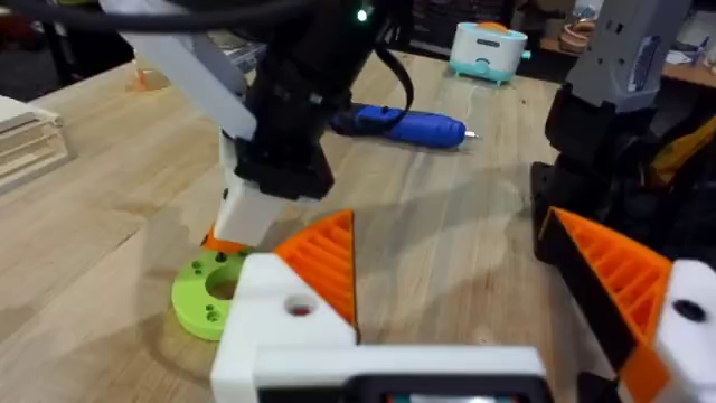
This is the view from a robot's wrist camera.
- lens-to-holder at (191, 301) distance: 31 cm
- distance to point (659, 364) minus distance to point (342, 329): 3 cm
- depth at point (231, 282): 35 cm
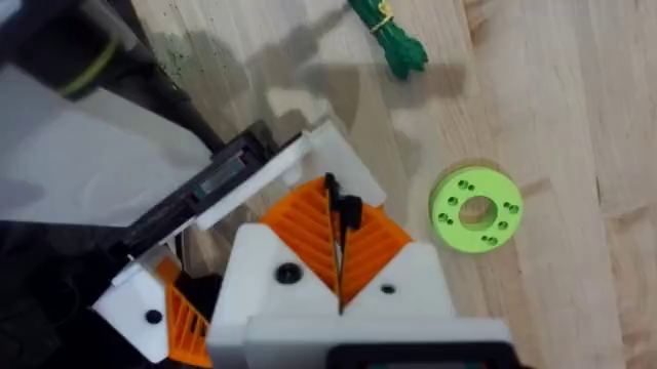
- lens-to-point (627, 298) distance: 41 cm
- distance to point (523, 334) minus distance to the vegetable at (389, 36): 10 cm
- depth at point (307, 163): 20 cm
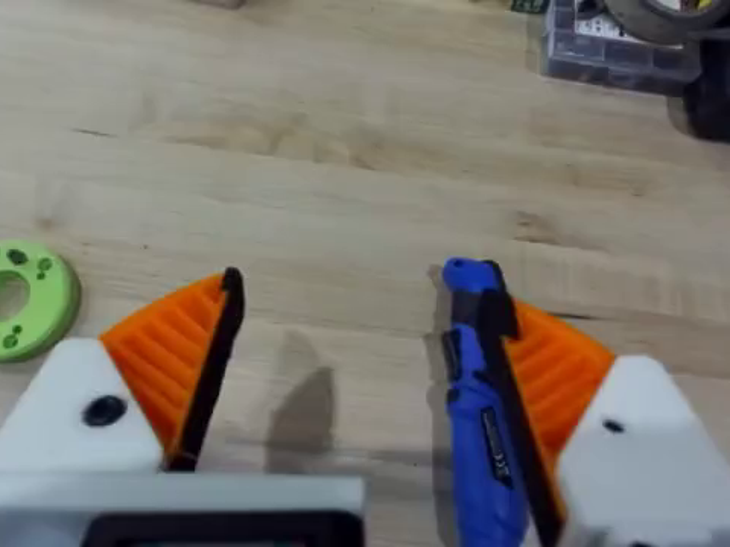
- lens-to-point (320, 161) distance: 46 cm
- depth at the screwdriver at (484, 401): 36 cm
